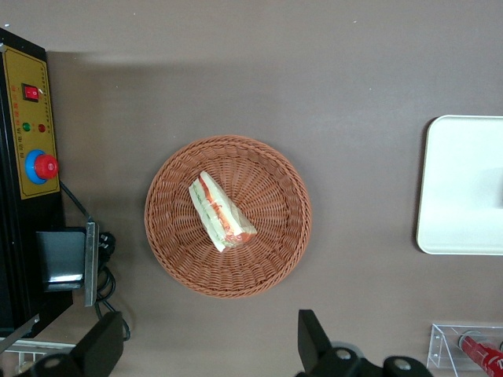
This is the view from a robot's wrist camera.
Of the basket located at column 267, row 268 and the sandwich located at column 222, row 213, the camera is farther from the basket.
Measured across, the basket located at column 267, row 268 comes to 28.9cm.
